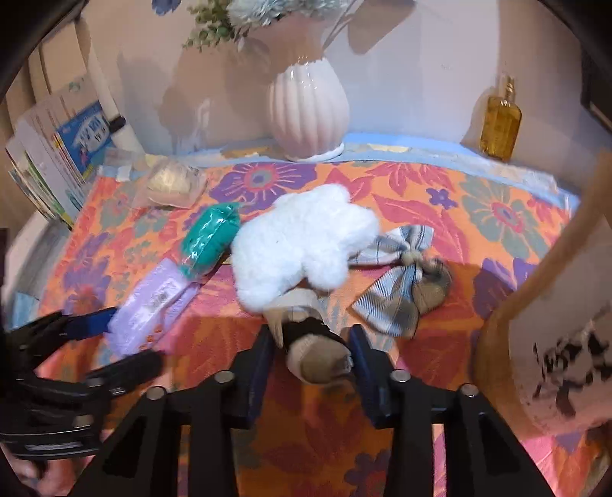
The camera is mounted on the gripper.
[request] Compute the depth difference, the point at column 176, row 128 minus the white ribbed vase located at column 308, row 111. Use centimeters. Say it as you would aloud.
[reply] fourteen centimetres
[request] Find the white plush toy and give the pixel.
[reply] column 301, row 241
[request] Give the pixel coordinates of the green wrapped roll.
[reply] column 208, row 239
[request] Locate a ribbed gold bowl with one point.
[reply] not in frame
